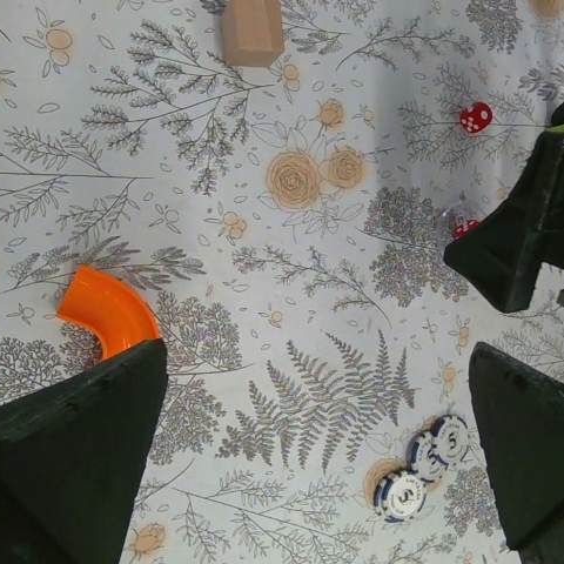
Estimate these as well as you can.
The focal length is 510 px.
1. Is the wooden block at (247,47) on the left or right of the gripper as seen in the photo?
Left.
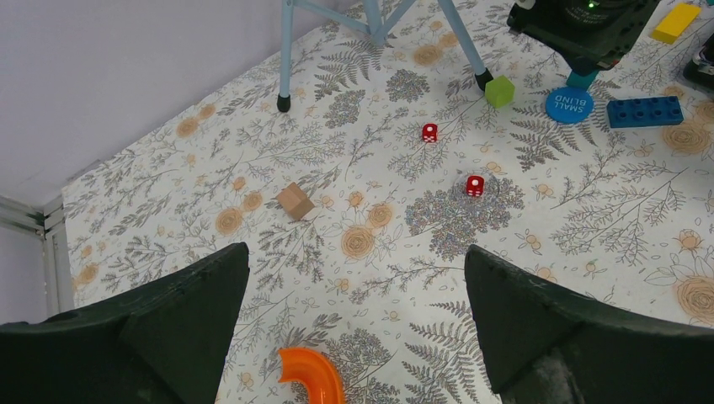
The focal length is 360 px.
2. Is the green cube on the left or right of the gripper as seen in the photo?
Right.
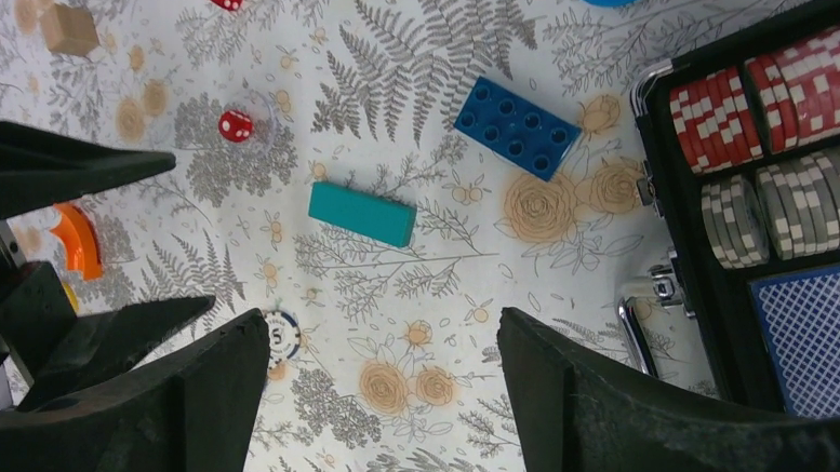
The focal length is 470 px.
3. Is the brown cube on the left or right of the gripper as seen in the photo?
Left.
